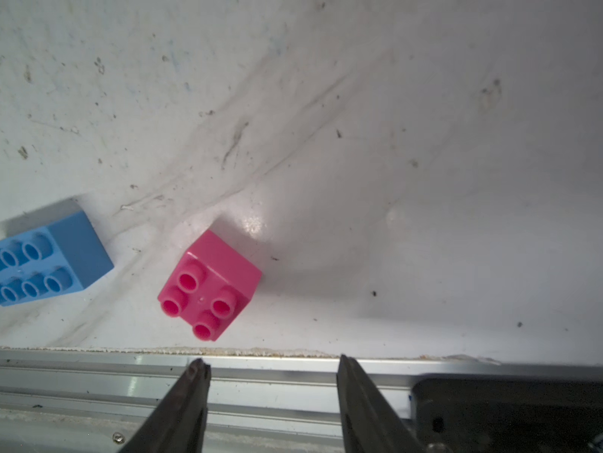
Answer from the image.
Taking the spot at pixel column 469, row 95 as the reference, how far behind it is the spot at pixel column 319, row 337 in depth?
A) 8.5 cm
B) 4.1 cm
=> B
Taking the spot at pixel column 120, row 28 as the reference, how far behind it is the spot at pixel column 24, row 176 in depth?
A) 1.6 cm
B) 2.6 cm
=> B
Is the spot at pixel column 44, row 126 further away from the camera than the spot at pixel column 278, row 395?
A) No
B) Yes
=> A
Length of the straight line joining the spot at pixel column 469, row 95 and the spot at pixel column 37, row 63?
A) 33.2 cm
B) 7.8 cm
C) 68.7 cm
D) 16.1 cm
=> D
